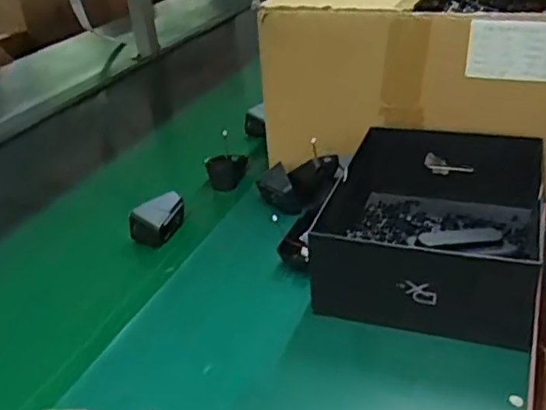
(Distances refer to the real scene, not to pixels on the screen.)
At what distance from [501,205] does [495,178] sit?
35 mm

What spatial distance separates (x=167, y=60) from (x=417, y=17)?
3.114 feet

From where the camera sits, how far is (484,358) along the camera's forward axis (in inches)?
19.56

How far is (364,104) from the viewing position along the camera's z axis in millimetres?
802

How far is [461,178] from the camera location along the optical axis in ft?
2.302

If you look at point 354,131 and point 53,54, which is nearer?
point 354,131

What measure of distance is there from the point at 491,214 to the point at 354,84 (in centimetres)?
23.9

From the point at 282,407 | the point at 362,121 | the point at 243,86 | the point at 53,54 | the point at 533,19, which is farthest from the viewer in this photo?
the point at 53,54

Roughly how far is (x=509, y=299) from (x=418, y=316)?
0.251ft

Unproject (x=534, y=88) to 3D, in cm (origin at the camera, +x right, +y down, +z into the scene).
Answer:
(28.1, -12.5, 65.3)

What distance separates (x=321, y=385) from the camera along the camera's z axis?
49.5 cm

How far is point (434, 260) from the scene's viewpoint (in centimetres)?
48.5

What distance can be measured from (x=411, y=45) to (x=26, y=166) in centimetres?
97.1

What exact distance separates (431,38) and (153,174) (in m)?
1.056

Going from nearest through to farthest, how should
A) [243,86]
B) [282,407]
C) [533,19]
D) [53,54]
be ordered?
[282,407] < [533,19] < [243,86] < [53,54]

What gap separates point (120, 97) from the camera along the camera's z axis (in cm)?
147.8

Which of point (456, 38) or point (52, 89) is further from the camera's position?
point (52, 89)

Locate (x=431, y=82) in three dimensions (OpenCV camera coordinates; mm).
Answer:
(175, -135, 672)

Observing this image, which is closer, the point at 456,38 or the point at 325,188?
the point at 456,38

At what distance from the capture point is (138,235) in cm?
70.4

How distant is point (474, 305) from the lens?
0.494 meters

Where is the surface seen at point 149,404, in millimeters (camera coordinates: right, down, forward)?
(-101, 163, 496)

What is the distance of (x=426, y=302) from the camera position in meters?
0.508
